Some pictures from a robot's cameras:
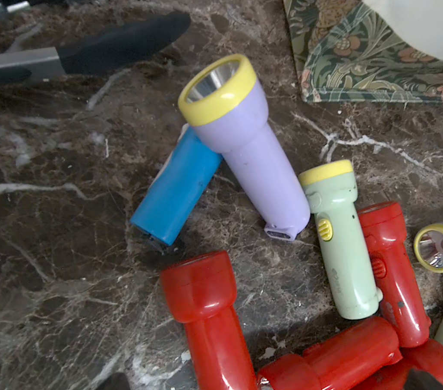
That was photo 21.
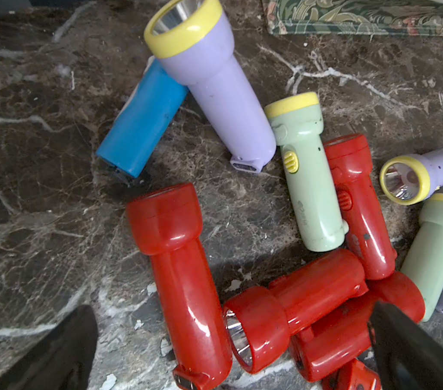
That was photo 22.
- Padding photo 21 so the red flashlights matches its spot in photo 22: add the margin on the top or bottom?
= bottom
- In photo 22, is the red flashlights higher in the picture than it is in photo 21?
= yes
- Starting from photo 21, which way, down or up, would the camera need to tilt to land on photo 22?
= down
